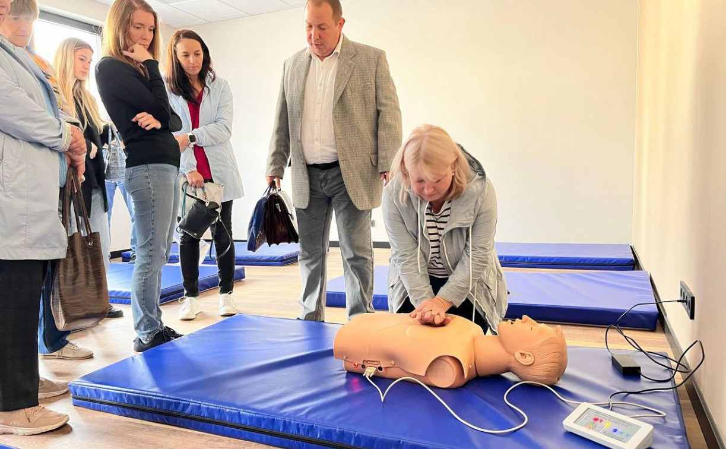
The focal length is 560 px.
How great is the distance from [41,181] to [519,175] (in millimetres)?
4761

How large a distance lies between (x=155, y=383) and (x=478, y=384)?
1029mm

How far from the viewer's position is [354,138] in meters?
2.47

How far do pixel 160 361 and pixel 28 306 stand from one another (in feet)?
1.73

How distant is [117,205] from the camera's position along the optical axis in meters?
6.16

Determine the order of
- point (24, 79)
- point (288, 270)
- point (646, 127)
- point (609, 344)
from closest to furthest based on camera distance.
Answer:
1. point (24, 79)
2. point (609, 344)
3. point (646, 127)
4. point (288, 270)

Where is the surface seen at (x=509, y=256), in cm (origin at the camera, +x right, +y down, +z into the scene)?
(114, 25, 439)

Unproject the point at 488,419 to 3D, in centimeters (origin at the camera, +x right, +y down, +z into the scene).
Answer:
(33, 51, 147)

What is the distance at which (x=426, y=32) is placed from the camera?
595 centimetres

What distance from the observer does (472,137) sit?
5.83m

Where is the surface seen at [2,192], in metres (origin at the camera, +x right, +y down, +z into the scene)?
(-0.99, -0.09, 1.55)

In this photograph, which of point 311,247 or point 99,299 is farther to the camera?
point 311,247

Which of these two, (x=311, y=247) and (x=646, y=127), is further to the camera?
(x=646, y=127)

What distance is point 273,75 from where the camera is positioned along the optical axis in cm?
679

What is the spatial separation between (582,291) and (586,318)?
1.20 ft

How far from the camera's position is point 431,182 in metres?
1.75

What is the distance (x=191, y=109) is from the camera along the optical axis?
3137 mm

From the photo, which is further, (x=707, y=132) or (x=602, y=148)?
(x=602, y=148)

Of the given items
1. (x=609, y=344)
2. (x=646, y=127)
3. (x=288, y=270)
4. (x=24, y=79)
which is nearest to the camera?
(x=24, y=79)

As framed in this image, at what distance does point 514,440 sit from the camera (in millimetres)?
1363

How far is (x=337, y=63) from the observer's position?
98.1 inches

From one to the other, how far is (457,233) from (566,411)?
2.26 ft

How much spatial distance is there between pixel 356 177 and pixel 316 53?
22.7 inches
